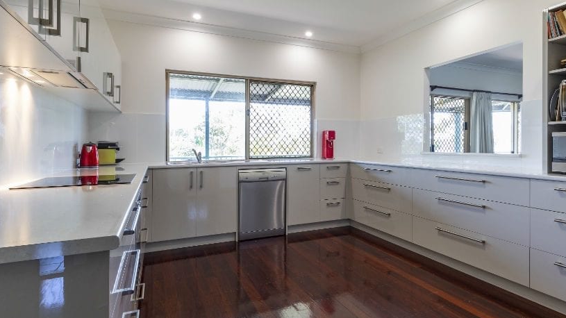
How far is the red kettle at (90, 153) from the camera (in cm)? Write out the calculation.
Edges: (88, 142), (88, 167)
Real span ≈ 22.2 cm
Span in the image = 167 - 142 = 25 px
Focal length ≈ 330 px
Distance = focal length × real span / span in the image = 330 × 22.2 / 25 = 293.0 cm
